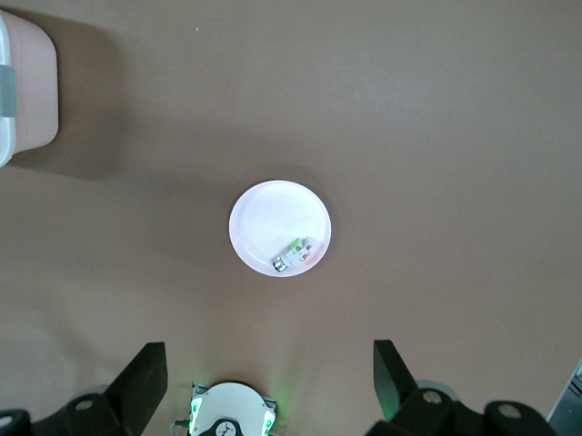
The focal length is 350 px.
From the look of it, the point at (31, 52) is 0.508 m from the camera.
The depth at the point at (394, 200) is 0.629 m.
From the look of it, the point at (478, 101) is 0.572 m from the camera.
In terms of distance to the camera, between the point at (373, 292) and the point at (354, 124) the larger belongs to the point at (373, 292).
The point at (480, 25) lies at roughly 0.539 m from the camera.
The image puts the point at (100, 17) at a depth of 0.559 m.
